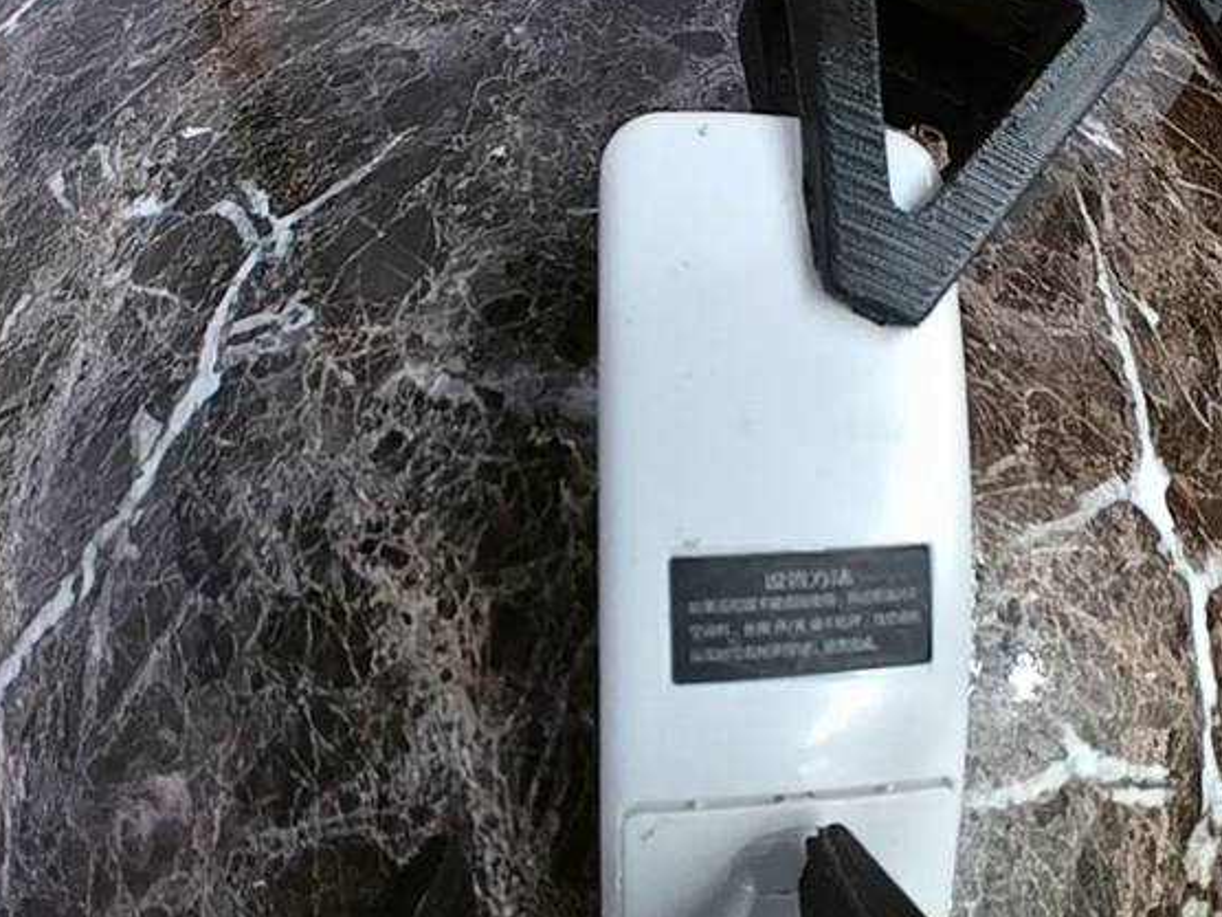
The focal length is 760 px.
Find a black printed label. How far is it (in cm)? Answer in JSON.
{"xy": [847, 608], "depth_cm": 9.6}
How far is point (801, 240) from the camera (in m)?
0.101
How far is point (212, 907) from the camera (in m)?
0.103
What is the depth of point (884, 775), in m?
0.094
